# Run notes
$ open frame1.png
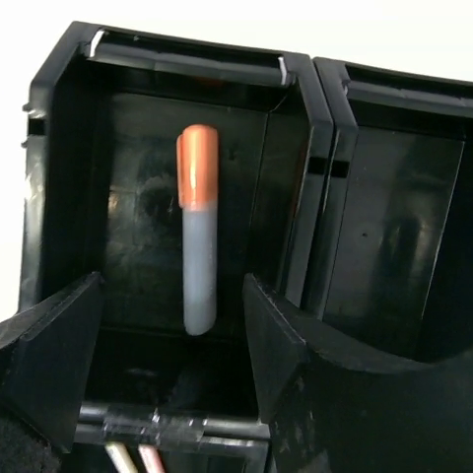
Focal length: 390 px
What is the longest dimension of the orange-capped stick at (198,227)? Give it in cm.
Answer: 11.8 cm.
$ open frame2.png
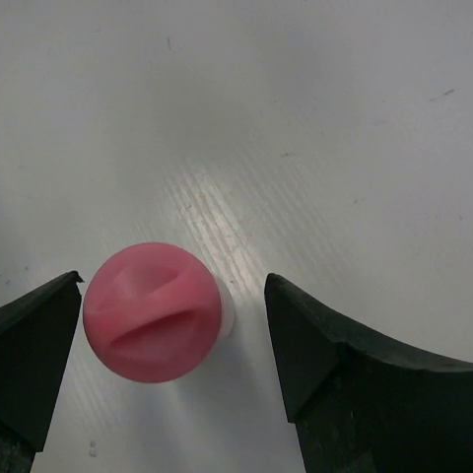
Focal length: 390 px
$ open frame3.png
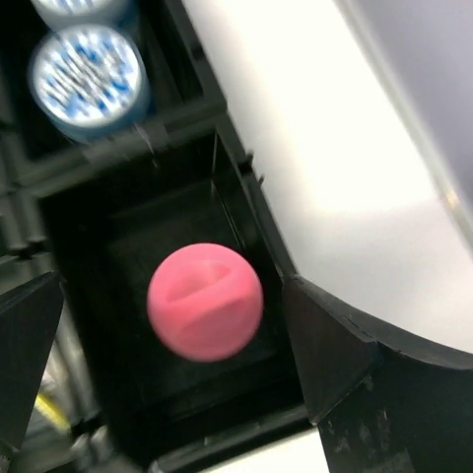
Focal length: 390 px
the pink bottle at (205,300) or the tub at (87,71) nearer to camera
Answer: The pink bottle.
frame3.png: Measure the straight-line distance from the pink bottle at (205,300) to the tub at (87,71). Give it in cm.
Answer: 15.6 cm.
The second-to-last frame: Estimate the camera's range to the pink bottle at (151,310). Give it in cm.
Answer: 10.3 cm.
